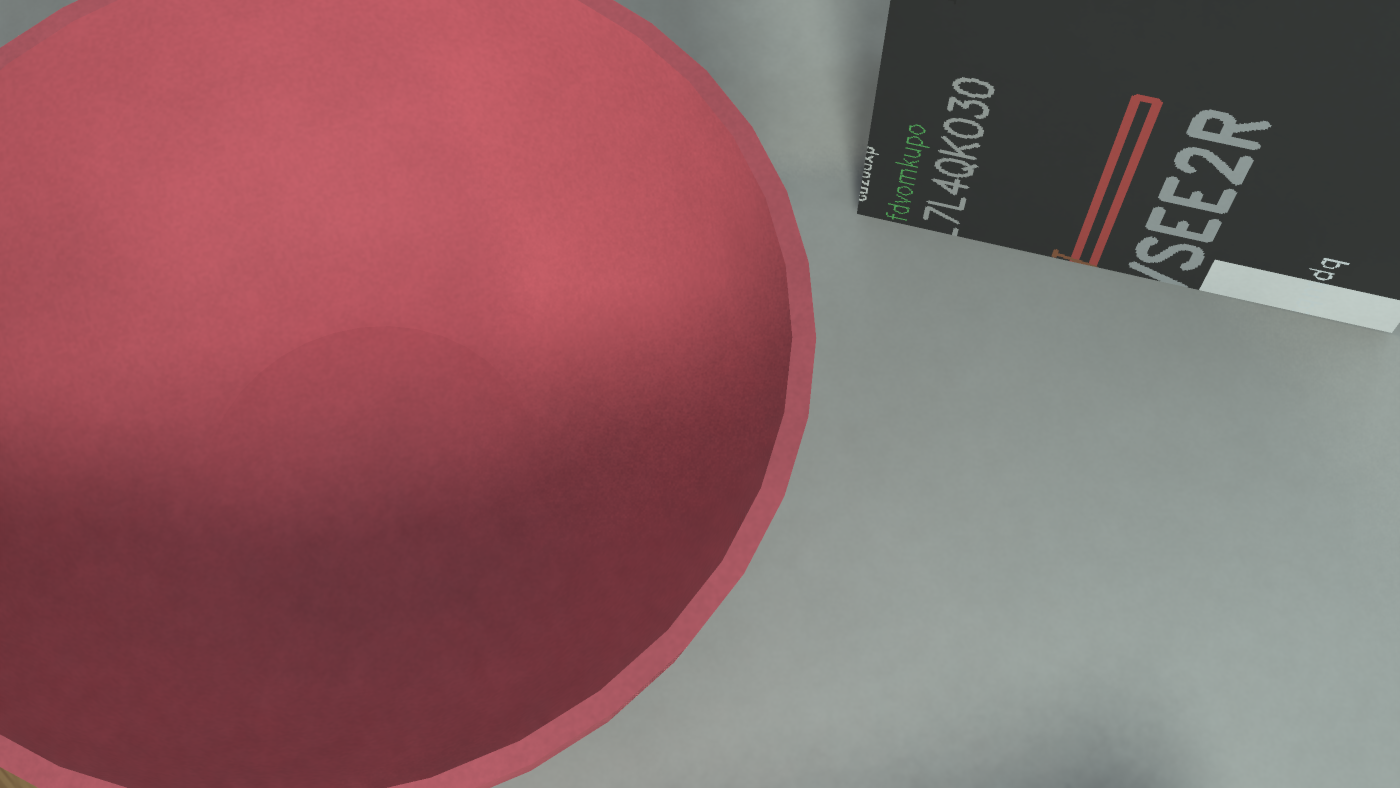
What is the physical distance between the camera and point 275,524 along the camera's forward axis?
0.255 metres

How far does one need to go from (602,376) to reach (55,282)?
0.264 feet

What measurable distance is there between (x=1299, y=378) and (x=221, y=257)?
168 millimetres

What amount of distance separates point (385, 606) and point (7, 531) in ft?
0.171

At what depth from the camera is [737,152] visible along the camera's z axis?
23.1 centimetres

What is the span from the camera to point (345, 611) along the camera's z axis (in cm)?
24.9

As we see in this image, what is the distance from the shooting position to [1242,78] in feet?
0.759

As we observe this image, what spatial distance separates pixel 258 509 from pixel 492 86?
7.2cm

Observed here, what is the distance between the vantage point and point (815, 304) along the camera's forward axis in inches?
10.90

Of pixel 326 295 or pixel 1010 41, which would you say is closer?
pixel 1010 41

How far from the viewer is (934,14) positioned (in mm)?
236

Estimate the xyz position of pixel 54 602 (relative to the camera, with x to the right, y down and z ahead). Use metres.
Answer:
(-0.088, 0.028, 0.236)

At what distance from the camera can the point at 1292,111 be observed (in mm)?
234

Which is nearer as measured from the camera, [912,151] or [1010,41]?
[1010,41]

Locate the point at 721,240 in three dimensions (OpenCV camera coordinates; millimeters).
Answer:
(3, -21, 242)

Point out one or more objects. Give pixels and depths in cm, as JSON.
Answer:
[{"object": "bowl", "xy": [373, 384], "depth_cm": 26.6}]

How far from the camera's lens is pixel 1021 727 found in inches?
9.70

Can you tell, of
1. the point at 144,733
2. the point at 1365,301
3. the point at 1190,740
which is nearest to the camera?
the point at 144,733
